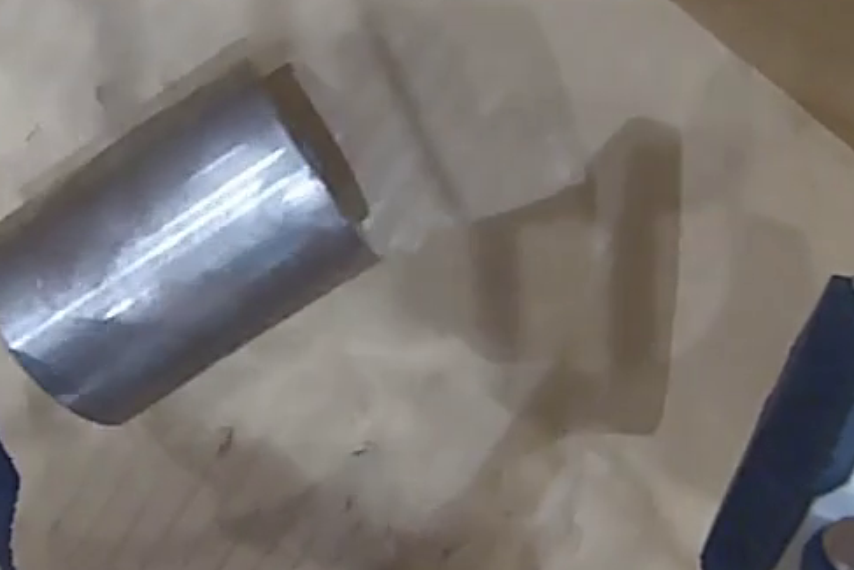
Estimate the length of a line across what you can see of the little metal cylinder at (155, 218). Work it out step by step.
Real size ≈ 3.6 cm
Edges: (109, 146), (238, 348)
Apparent size = √((238 - 109)² + (348 - 146)²) = 240 px
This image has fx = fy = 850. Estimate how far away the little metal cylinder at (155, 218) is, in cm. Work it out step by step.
Distance = focal length · real size / apparent size = 850 · 3.6 / 240 = 12.8 cm
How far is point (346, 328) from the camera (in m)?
0.165
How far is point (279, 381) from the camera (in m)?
0.167
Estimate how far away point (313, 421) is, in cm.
17.0
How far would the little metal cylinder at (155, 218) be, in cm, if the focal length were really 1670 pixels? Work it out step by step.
Distance = focal length · real size / apparent size = 1670 · 3.6 / 240 = 25.1 cm
